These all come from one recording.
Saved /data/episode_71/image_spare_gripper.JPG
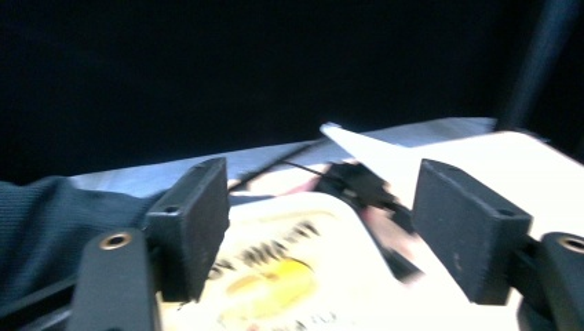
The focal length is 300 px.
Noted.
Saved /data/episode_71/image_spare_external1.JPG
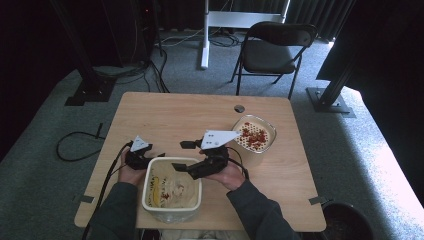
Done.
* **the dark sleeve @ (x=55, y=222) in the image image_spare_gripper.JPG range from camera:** 28.0 centimeters
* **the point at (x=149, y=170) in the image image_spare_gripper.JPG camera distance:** 141.1 centimeters
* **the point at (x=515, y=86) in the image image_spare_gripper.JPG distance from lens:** 121.2 centimeters
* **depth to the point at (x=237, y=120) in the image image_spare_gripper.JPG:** 123.7 centimeters
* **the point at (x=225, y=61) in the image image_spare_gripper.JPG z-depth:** 108.4 centimeters
